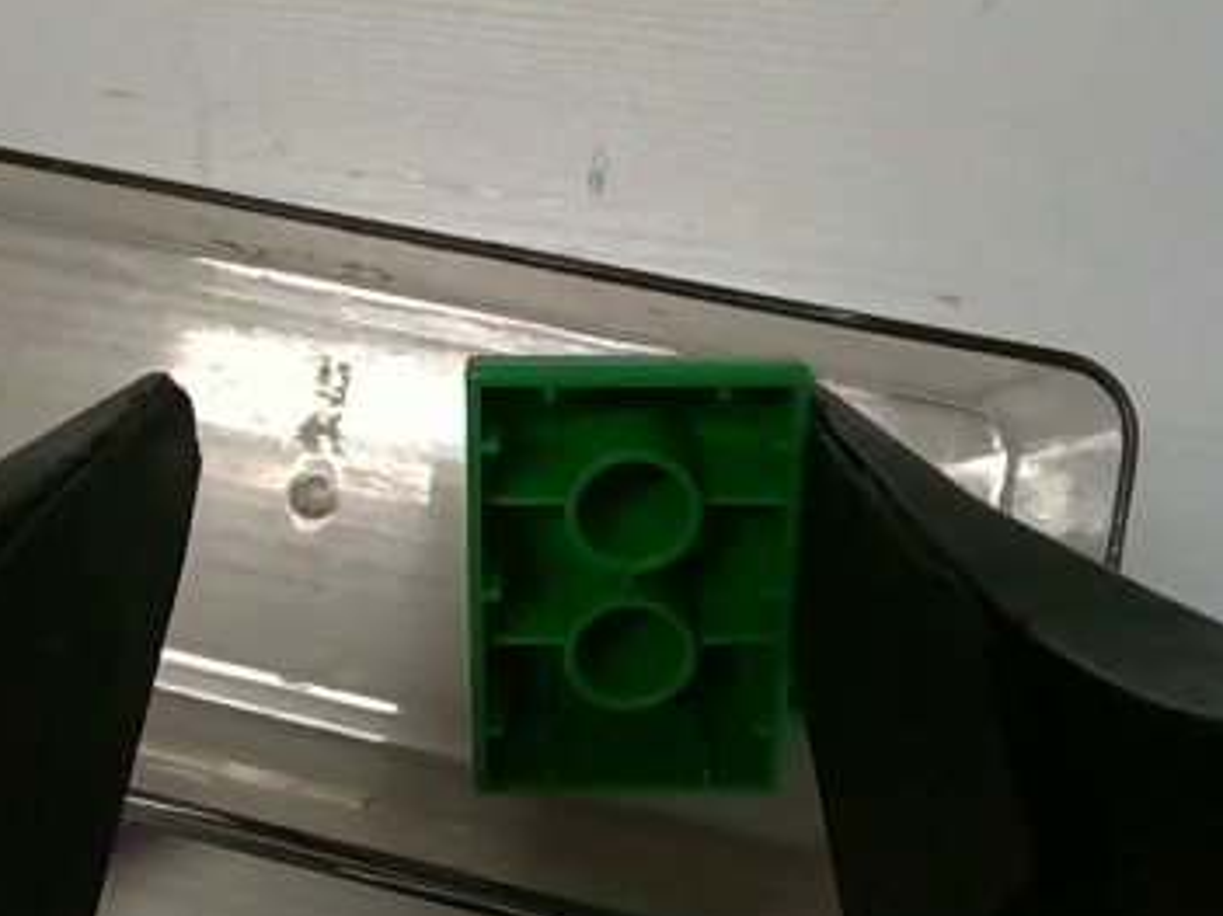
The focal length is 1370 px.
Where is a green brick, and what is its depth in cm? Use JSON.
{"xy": [635, 572], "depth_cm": 13.5}
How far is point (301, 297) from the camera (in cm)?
23.9
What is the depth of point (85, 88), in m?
0.251
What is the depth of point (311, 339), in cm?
23.7
